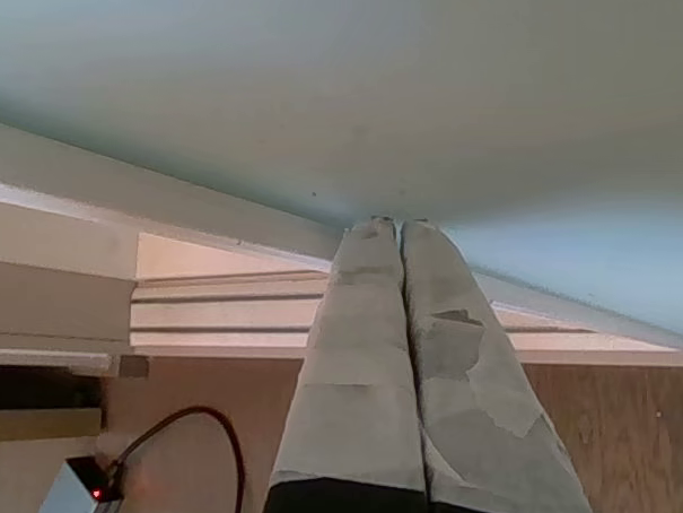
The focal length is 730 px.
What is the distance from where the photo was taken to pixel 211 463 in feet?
3.400

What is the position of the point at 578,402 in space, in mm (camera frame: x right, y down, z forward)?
(256, 158, 785)

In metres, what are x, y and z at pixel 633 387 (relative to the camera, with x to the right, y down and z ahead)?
(0.304, 0.135, 0.757)

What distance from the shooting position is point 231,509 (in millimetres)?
1006

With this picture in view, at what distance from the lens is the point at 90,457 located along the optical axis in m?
1.169

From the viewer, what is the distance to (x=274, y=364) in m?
1.001

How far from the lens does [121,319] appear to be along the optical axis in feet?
3.451

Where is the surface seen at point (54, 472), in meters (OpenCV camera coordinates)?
(-0.486, 0.365, 1.210)

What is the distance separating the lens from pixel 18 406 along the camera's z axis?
3.530ft

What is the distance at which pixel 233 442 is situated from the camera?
1022 mm

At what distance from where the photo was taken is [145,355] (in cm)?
111.5

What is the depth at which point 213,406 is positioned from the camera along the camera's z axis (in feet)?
3.441
